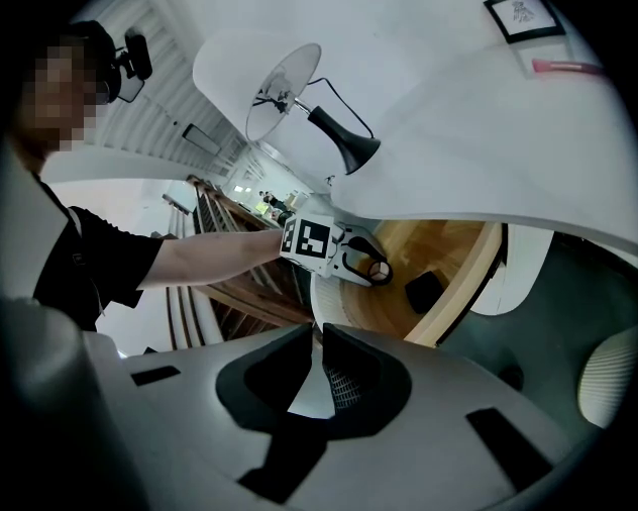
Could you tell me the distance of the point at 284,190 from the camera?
3903 millimetres

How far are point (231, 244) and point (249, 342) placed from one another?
23.1 centimetres

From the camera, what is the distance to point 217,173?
10.401ft

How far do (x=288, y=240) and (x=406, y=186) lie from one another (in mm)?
178

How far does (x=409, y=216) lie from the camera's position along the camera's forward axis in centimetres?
12.0

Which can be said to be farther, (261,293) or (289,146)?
(289,146)

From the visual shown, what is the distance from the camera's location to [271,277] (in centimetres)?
155.0

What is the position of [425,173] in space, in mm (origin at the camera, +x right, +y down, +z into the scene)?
(105, -80, 119)

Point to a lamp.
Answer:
(284,92)

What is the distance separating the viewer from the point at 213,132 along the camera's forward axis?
1983 millimetres

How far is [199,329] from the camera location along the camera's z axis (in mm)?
1585

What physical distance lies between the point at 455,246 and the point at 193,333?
2.442 metres

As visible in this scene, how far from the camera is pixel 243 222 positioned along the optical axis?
257.3cm

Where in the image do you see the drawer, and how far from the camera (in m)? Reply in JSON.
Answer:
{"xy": [445, 249], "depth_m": 0.273}

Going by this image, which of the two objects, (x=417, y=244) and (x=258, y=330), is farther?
(x=258, y=330)

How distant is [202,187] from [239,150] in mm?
1902

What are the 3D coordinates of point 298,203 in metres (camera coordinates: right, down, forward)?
(-0.545, -1.367, 3.837)

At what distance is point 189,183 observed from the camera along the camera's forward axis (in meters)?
1.993
